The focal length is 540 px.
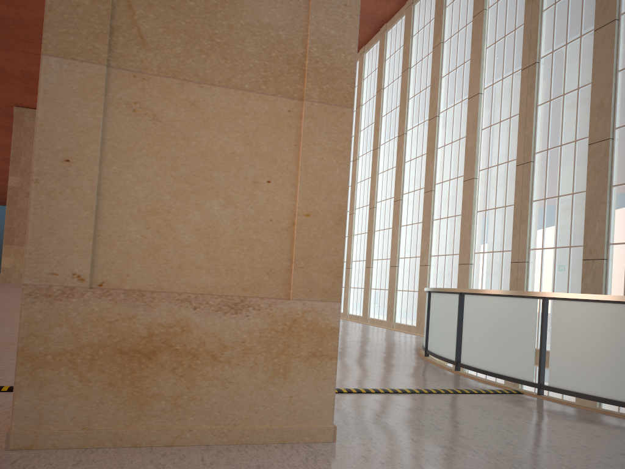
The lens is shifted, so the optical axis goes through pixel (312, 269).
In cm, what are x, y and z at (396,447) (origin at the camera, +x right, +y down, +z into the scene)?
(87, 183, 559)

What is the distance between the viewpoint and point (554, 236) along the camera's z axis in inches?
696

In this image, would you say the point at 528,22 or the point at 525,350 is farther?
the point at 528,22

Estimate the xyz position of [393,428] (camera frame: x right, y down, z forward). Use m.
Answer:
(0.95, 1.86, 6.36)

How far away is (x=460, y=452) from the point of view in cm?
554

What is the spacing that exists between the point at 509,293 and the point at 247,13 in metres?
6.83

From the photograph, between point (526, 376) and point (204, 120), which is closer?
point (204, 120)

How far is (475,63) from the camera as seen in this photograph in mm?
22533

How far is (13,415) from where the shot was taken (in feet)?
15.6

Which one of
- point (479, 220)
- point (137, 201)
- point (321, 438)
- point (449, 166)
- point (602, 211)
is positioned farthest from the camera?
point (449, 166)

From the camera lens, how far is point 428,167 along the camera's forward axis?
84.2 feet

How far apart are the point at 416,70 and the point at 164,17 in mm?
24947

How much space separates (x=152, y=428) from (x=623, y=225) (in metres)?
14.6

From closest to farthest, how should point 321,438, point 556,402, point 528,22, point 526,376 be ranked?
point 321,438 → point 556,402 → point 526,376 → point 528,22

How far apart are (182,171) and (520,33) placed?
19.0m

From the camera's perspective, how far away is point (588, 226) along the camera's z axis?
16138mm

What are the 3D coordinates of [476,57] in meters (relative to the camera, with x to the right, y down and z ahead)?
(6.82, -8.86, 22.48)

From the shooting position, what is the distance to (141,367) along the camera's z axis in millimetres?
5079

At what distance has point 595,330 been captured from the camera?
27.5 ft

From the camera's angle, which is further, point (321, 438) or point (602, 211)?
point (602, 211)

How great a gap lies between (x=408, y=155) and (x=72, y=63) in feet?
80.6

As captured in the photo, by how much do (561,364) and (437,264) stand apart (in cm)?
1579

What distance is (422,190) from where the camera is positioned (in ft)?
86.5
